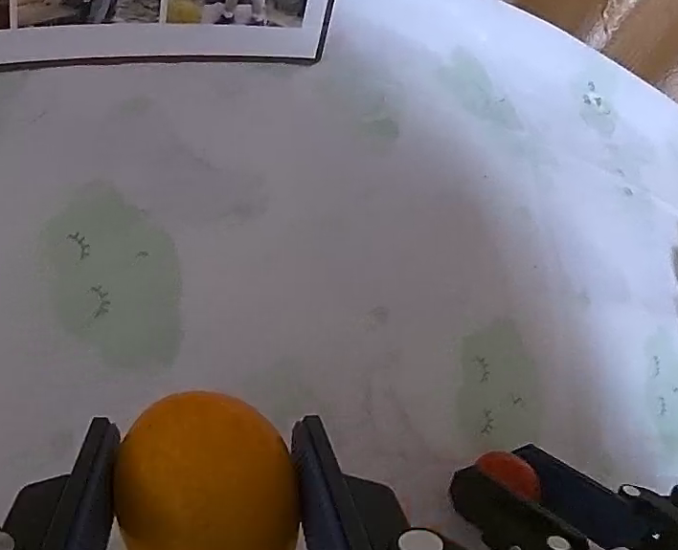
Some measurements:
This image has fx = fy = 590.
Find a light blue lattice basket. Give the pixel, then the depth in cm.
I'd need a view that shows the light blue lattice basket, and this one doesn't.

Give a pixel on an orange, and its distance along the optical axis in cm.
[208, 499], 9.9 centimetres

